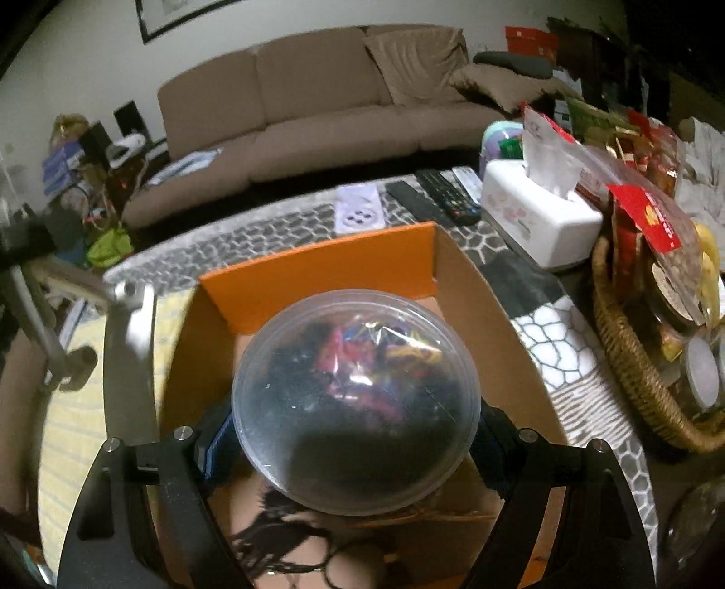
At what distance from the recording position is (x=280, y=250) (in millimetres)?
407

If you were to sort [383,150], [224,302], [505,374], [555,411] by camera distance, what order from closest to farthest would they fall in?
1. [555,411]
2. [505,374]
3. [224,302]
4. [383,150]

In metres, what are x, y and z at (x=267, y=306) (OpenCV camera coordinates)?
(-0.091, 0.006, 0.276)

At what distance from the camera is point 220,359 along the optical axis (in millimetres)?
252

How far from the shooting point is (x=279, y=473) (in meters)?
0.07

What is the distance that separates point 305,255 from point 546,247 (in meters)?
0.27

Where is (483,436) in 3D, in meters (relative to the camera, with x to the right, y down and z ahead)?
(0.042, 0.045, 0.077)

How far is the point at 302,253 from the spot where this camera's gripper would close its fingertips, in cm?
14.5

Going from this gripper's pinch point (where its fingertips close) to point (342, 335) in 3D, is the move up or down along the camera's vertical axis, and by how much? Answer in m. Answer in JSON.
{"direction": "up", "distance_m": 0.024}

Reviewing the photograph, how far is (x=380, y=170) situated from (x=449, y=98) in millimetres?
677

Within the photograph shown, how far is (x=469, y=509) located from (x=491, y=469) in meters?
0.15

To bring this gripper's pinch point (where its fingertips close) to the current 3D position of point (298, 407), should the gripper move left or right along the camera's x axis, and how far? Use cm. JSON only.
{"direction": "left", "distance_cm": 1.9}

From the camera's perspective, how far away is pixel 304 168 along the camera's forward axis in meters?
0.86

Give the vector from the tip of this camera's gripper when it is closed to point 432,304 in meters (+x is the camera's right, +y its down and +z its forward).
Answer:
(0.081, -0.033, 0.164)

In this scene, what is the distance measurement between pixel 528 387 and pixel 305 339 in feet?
0.47

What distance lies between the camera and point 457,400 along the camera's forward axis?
8.4 cm

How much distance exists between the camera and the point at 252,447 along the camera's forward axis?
73 mm

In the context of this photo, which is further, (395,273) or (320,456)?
(395,273)

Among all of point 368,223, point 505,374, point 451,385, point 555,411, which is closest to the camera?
point 451,385

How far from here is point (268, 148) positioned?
2.851ft

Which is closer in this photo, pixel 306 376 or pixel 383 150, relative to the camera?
pixel 306 376

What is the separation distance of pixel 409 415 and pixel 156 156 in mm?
1726

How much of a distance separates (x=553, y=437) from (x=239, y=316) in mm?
296

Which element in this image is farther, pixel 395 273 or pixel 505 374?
pixel 395 273

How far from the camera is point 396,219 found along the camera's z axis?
415 millimetres

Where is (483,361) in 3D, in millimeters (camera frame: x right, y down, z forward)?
(103, 49, 206)

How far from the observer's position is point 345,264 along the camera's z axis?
0.26 metres
